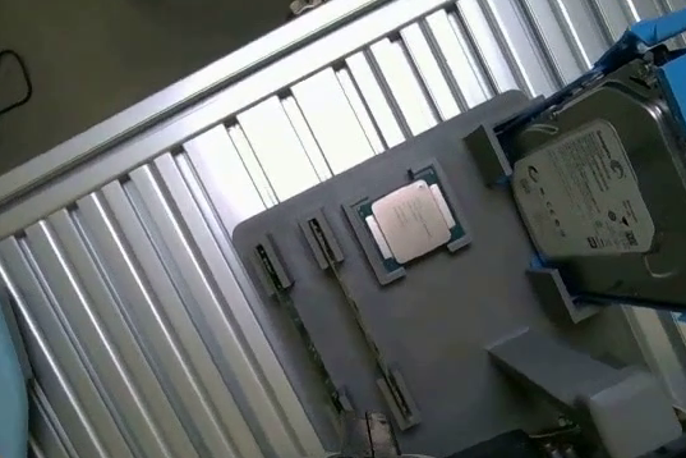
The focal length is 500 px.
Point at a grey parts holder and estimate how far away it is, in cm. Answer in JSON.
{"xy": [433, 315], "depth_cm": 32.5}
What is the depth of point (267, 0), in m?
1.18
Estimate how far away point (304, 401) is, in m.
0.34
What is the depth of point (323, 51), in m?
0.33
